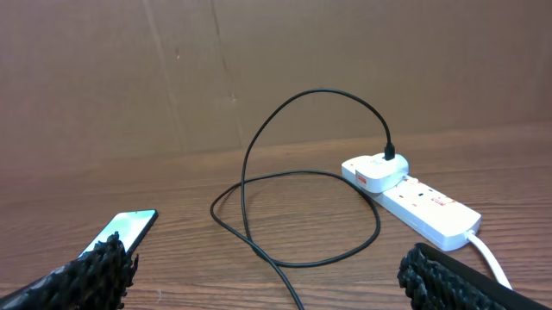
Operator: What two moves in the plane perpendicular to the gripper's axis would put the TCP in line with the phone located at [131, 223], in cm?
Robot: left: 22.4 centimetres / down: 20.9 centimetres
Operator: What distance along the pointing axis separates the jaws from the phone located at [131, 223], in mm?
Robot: approx. 278 millimetres
